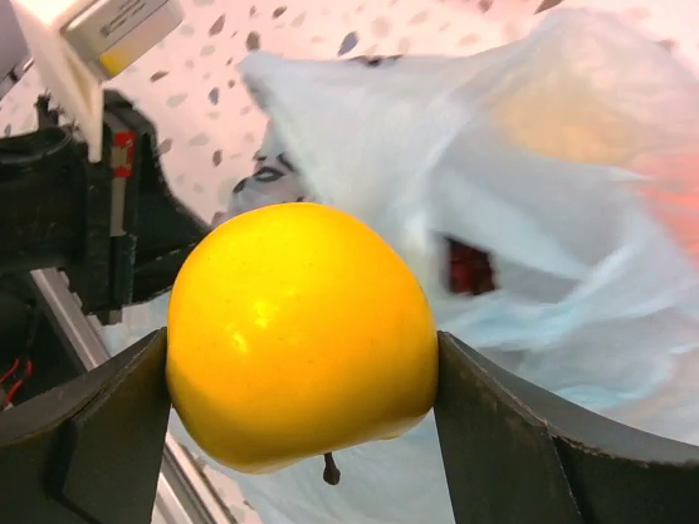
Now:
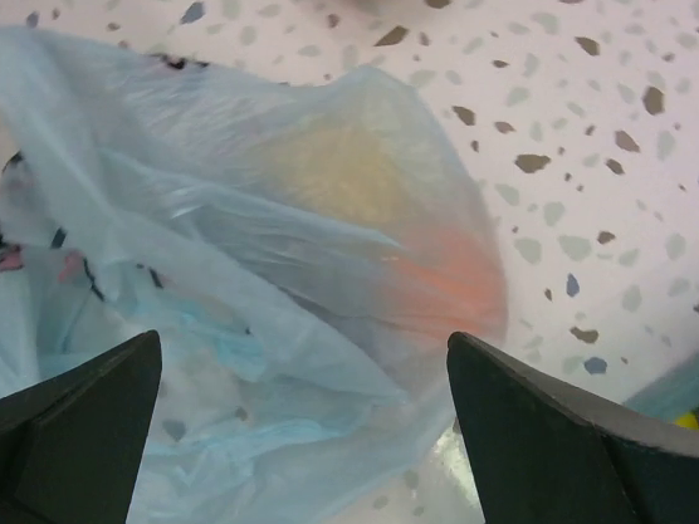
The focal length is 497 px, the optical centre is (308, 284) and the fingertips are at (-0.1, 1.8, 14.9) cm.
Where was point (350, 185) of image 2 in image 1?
[571, 129]
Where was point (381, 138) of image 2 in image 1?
[592, 74]
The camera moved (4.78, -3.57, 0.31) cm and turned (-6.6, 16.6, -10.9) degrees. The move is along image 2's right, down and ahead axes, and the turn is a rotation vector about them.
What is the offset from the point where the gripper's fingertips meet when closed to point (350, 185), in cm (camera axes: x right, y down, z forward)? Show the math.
Same point in image 1: (571, 129)
Lens distortion: small
Without the rotation = (571, 129) rotated by (6.6, -16.6, 10.9) degrees = (441, 121)
Parallax in x = 441 - 350 = 91 px
Pixels from centre = 441 - 308 = 133 px
Depth = (focal length · move right - pixels from centre · move ahead) / parallax = (497 · 4.78 - 133 · 0.31) / 91 = (2375.66 - 41.23) / 91 = 2334.43 / 91 = 25.7 cm
Right of the camera = (x - centre x) · depth / focal length = (350 - 308) · 25.7 / 497 = 2.2 cm
Down from the camera = (y - centre y) · depth / focal length = (185 - 284) · 25.7 / 497 = -5.1 cm
From the fingertips = (right, down, depth) - fingertips = (2.2, -5.1, 25.7) - (-0.1, 1.8, 14.9) = (2.3, -6.9, 10.8) cm
Is that point where the fingertips would close? no
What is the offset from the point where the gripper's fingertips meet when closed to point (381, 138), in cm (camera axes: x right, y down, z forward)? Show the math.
Same point in image 1: (592, 74)
Lens distortion: small
Without the rotation = (592, 74) rotated by (6.6, -16.6, 10.9) degrees = (469, 75)
Parallax in x = 469 - 381 = 88 px
Pixels from centre = 469 - 308 = 161 px
Depth = (focal length · move right - pixels from centre · move ahead) / parallax = (497 · 4.78 - 161 · 0.31) / 88 = (2375.66 - 49.91) / 88 = 2325.75 / 88 = 26.4 cm
Right of the camera = (x - centre x) · depth / focal length = (381 - 308) · 26.4 / 497 = 3.9 cm
Down from the camera = (y - centre y) · depth / focal length = (138 - 284) · 26.4 / 497 = -7.8 cm
From the fingertips = (right, down, depth) - fingertips = (3.9, -7.8, 26.4) - (-0.1, 1.8, 14.9) = (4.0, -9.6, 11.5) cm
Is that point where the fingertips would close? no
